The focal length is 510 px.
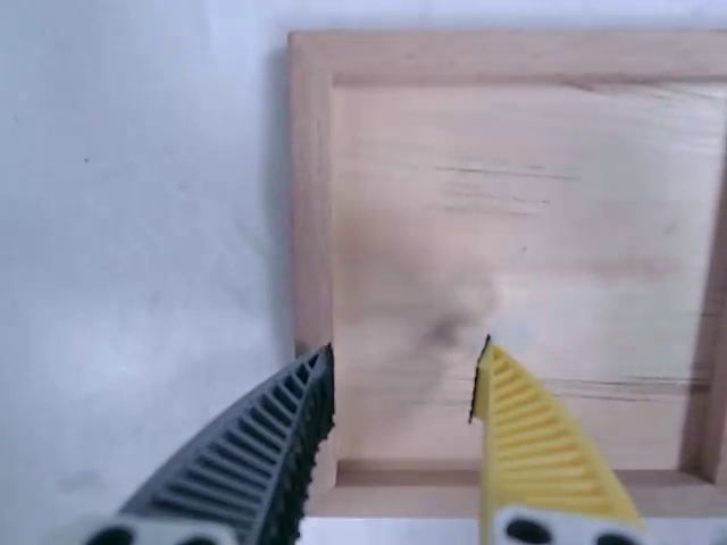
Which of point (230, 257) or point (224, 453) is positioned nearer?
point (224, 453)

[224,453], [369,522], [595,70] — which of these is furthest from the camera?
[369,522]

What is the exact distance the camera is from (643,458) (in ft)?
0.464

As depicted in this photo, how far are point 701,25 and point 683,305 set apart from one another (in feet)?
0.226

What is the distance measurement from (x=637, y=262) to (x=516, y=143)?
1.74 inches

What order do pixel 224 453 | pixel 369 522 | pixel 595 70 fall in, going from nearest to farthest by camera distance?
pixel 224 453 < pixel 595 70 < pixel 369 522

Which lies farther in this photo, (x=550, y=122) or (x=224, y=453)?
(x=550, y=122)

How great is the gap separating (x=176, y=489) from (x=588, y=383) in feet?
0.348

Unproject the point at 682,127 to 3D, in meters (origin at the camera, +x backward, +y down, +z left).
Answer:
(-0.126, -0.036, -0.078)

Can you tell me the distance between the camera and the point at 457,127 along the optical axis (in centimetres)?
12.6

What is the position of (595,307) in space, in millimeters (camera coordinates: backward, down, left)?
(-134, 8, -61)

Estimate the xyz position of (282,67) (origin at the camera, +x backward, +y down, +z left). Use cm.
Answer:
(-12.4, -5.0, 2.0)

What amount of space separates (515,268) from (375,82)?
2.30 inches

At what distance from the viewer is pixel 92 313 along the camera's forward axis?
13.5cm

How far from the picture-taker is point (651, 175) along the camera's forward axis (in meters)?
0.128

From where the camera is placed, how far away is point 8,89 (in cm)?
12.5

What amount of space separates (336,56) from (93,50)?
5.8 centimetres

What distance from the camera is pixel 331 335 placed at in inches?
5.33

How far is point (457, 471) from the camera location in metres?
0.143

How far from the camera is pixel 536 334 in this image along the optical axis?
0.445 feet

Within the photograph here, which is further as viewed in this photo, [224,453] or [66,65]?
[66,65]

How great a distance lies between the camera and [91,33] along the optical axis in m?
0.123

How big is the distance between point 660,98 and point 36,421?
0.598 ft
